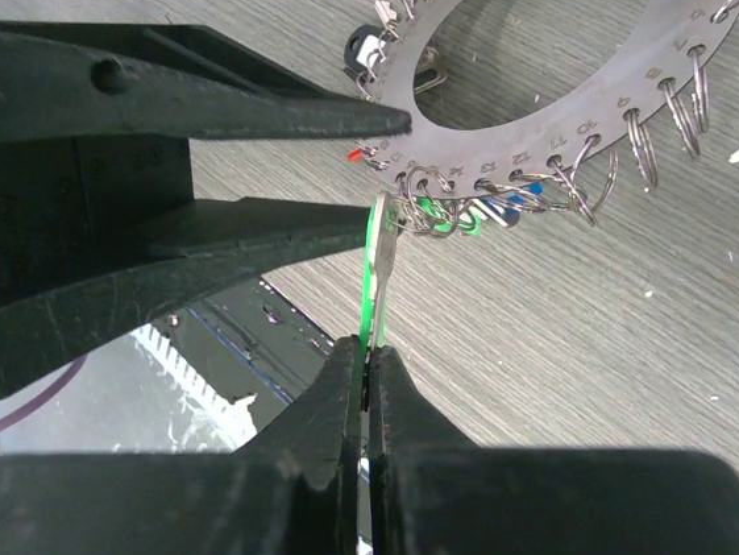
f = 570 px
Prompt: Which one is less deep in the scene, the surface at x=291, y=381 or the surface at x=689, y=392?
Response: surface at x=689, y=392

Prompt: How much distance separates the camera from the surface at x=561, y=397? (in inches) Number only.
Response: 10.5

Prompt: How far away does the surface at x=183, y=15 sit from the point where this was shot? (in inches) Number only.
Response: 13.7

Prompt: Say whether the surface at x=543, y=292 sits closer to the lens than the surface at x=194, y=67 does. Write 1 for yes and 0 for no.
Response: 0

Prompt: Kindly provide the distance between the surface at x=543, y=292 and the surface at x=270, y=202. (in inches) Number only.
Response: 5.4

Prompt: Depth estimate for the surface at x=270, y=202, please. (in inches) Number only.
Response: 7.3

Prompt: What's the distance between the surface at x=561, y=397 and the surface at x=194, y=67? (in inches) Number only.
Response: 8.2

